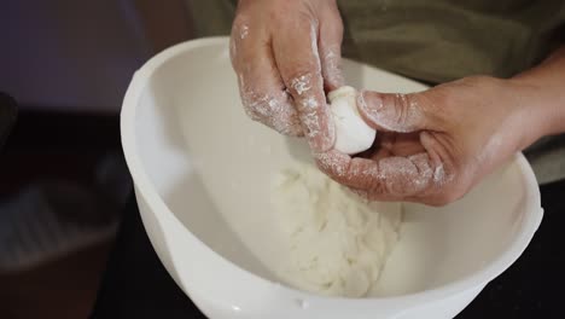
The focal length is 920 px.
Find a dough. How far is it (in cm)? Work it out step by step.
Position in the image: (332, 233)
Edges: (280, 173), (373, 283)
Size in the image = √((373 − 280)² + (283 − 173)²) = 144 px
Actual size ≈ 12.0 cm
Distance = focal length × actual size / size in the image = 920 × 12.0 / 144 = 76.7 cm
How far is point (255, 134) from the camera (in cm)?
82.2
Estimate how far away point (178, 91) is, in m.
0.778
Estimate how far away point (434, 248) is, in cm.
75.2
